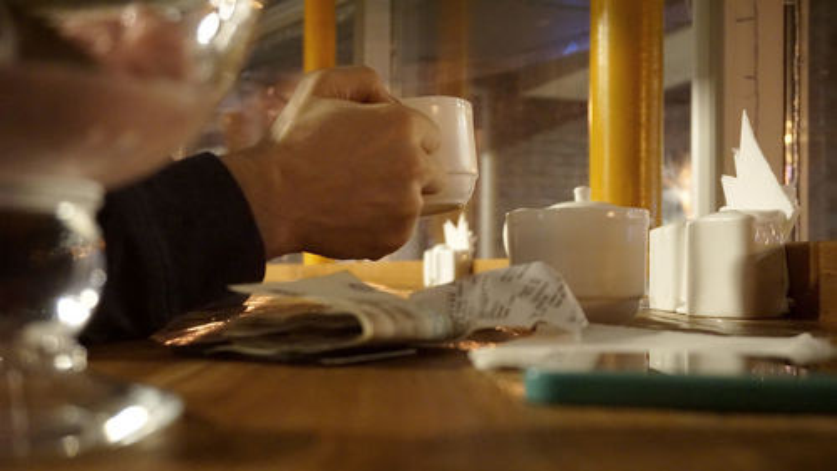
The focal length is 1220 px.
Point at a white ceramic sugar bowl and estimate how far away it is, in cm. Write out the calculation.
Location: (586, 250)
Edges: (514, 210), (645, 284)
Size in pixels = √((645 − 514)² + (284 − 210)²) = 150 px
Physical size ≈ 9.6 cm
Distance from the camera = focal length × physical size / size in pixels = 1220 × 9.6 / 150 = 78.1 cm
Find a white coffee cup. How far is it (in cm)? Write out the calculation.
Location: (451, 150)
Edges: (444, 96), (456, 208)
Size in pixels = √((456 − 444)² + (208 − 96)²) = 113 px
Physical size ≈ 8.0 cm
Distance from the camera = focal length × physical size / size in pixels = 1220 × 8.0 / 113 = 86.4 cm
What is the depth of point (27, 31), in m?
0.457
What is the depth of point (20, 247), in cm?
49.8
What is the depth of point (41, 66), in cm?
45.6
